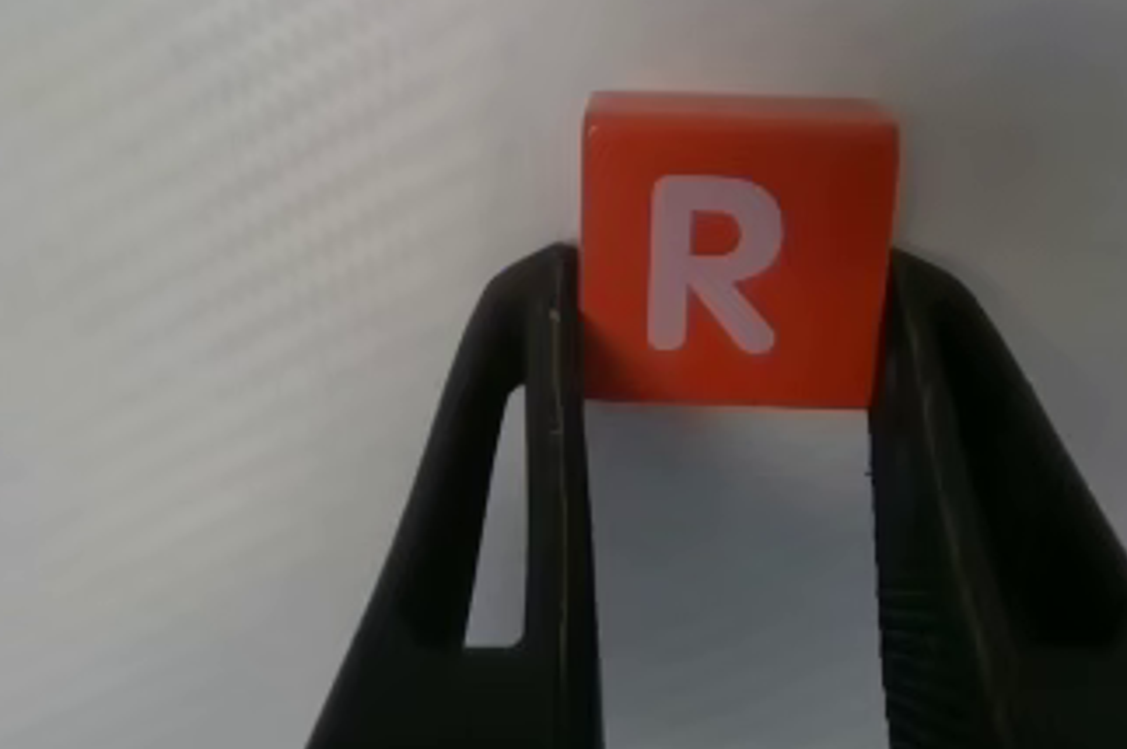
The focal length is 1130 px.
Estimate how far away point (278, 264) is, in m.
0.126
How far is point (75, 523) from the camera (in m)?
0.139
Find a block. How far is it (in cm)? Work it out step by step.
Position in the image: (736, 201)
Endpoints: (733, 405), (742, 100)
Apparent span = sqrt((742 - 733)^2 + (405 - 100)^2) = 305 px
Actual span: about 3.0 cm
Distance from the camera = focal length * actual span / apparent span = 1130 * 3.0 / 305 = 11.1 cm
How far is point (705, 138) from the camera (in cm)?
10.4
